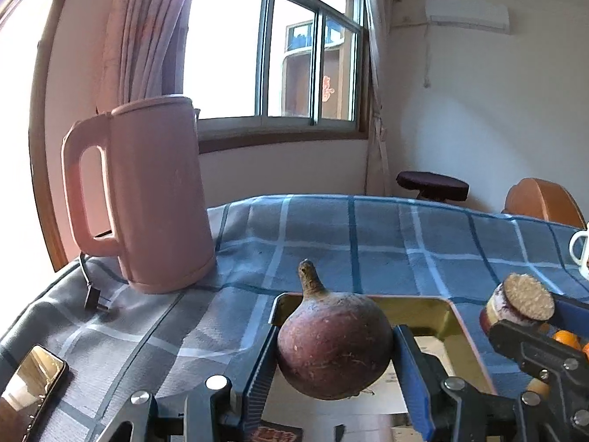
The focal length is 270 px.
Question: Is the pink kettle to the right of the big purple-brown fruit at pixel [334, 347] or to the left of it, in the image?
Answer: Left.

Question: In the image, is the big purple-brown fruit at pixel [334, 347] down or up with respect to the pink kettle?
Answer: Down.

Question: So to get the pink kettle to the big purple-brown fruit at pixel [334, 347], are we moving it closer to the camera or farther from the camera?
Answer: Closer.

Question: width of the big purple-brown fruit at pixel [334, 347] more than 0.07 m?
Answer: No.

